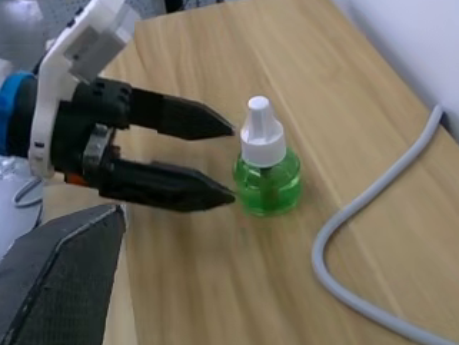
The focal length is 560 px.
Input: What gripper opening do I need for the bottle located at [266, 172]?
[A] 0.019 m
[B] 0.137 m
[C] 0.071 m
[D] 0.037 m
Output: D
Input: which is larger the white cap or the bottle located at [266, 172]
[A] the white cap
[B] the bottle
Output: B
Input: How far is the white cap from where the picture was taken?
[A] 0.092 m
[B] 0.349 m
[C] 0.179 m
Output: B
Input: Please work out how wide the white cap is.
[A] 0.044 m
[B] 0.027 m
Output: B
